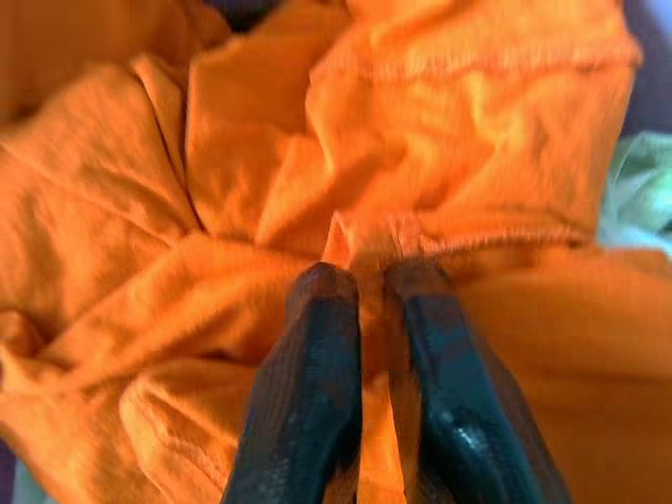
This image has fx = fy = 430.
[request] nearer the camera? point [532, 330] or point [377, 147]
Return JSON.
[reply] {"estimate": "point [532, 330]"}
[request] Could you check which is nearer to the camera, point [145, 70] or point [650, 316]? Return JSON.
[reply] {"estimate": "point [650, 316]"}
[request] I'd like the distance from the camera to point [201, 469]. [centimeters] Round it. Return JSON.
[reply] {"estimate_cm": 10}
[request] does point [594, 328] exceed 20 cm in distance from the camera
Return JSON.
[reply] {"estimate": false}
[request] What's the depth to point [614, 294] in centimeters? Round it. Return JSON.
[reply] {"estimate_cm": 9}
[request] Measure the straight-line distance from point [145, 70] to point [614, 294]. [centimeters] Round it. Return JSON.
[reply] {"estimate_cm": 14}
